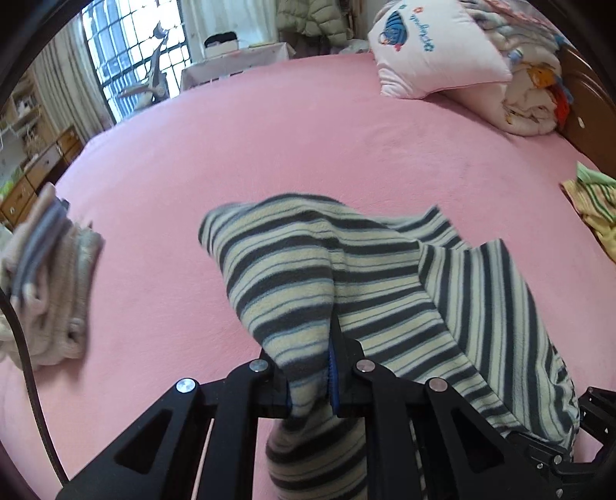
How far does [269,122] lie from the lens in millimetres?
398

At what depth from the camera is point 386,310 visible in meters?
0.134

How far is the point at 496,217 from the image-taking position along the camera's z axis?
0.751 ft

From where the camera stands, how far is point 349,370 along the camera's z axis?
7.8cm

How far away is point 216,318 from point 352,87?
67.1 cm

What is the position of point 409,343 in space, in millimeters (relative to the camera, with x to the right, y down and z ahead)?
(59, 47, 122)

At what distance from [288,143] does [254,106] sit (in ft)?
0.838

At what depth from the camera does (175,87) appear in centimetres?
134.5

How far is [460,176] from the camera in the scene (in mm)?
277

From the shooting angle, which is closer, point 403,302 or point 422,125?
point 403,302

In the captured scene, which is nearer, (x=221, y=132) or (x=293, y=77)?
(x=221, y=132)

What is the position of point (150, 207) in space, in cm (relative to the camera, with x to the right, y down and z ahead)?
(-22.3, -7.7, 28.1)

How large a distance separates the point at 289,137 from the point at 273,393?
374 mm

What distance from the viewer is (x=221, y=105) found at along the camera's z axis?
52.1 cm

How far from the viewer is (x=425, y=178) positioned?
10.72 inches

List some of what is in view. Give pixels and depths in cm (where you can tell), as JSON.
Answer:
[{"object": "pink bed", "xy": [269, 134], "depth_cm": 36.3}, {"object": "pink pillow", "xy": [435, 50]}, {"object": "yellow-green garment", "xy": [593, 207]}]

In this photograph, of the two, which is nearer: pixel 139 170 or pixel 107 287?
pixel 107 287

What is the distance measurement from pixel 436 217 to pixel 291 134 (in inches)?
10.72
